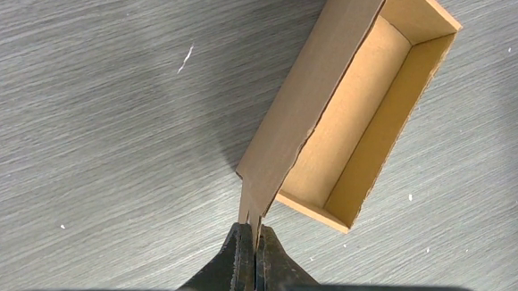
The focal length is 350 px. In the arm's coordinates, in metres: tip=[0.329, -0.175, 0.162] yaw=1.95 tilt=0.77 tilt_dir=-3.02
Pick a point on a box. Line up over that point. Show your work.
Box: pixel (380, 38)
Spot straight below the gripper: (212, 186)
Error right in the picture: about 0.143 m
Error up in the picture: about 0.125 m
Picture right, in the arm's axes = (cos(yaw), sin(yaw)) = (cos(1.95), sin(1.95)) = (-0.370, 0.929)
Picture up, in the arm's axes = (-sin(yaw), cos(yaw)) = (-0.929, -0.370)
Move = error right * picture right + error up * picture up = 0.143 * (-0.370, 0.929) + 0.125 * (-0.929, -0.370) = (-0.169, 0.087) m
Goal = tip + move = (0.329, -0.175) + (-0.169, 0.087) = (0.160, -0.088) m
Distance to move = sqrt((-0.169)^2 + 0.087^2) = 0.190 m
Lined up already (within 0.02 m)? 0.190 >= 0.02, so no
